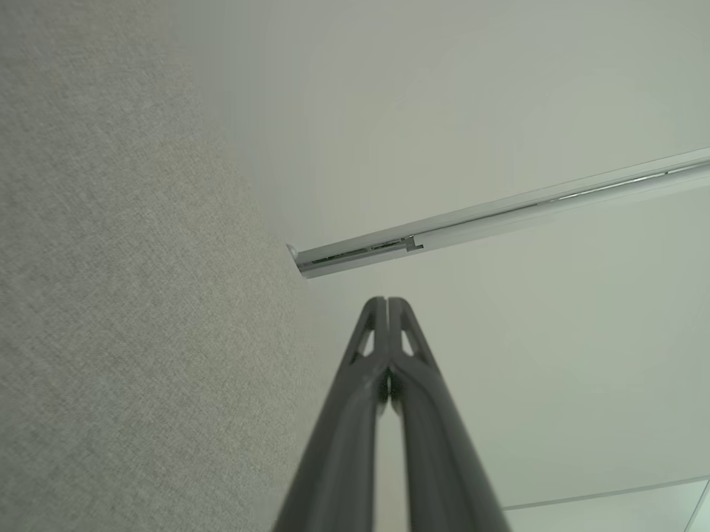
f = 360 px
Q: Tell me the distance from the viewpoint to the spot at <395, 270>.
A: About 77.2 cm
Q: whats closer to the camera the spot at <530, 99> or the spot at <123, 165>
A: The spot at <123, 165>
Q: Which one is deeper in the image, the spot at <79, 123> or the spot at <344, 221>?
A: The spot at <344, 221>
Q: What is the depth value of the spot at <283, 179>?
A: About 71.9 cm
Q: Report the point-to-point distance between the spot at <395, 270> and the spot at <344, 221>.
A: About 14.8 cm
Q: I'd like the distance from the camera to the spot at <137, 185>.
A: About 22.8 cm
